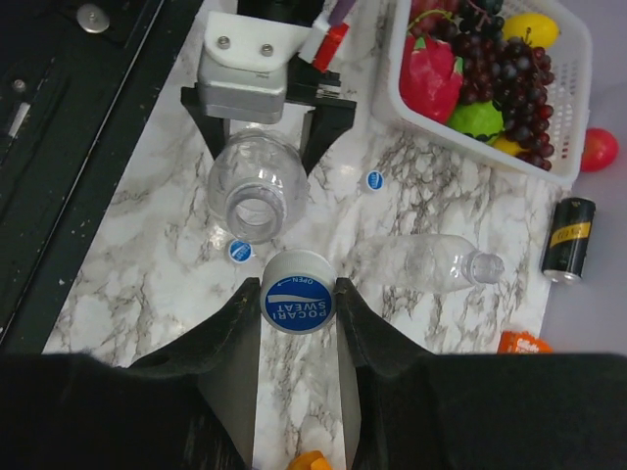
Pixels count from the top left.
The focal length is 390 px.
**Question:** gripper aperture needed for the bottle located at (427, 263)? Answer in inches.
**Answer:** 2.3 inches

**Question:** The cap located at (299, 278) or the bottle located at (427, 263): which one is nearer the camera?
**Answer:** the cap

